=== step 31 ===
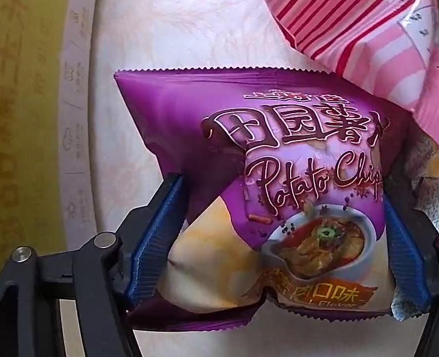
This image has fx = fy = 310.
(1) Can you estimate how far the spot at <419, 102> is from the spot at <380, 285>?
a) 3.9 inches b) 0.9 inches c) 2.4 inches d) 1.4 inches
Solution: c) 2.4 inches
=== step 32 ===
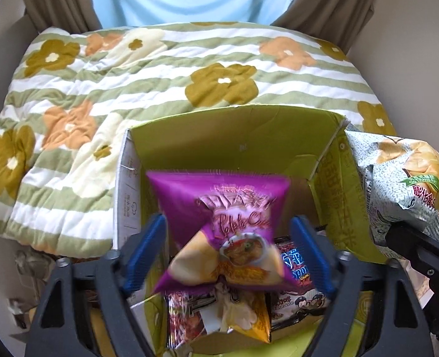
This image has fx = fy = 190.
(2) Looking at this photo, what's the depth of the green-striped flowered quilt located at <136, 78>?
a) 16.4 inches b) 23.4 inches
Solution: b) 23.4 inches
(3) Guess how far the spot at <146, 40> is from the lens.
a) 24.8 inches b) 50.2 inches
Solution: a) 24.8 inches
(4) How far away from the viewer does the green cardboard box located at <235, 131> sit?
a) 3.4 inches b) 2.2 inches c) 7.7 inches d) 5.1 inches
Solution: c) 7.7 inches
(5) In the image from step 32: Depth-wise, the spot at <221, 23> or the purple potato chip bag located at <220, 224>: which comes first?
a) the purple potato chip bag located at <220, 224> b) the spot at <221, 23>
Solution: a) the purple potato chip bag located at <220, 224>
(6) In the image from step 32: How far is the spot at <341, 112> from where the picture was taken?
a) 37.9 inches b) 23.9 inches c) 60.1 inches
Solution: b) 23.9 inches
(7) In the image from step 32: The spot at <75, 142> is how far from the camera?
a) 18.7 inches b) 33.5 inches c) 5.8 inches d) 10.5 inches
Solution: a) 18.7 inches
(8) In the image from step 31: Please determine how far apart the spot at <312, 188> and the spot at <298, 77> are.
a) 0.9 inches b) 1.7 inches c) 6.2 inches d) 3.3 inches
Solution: b) 1.7 inches
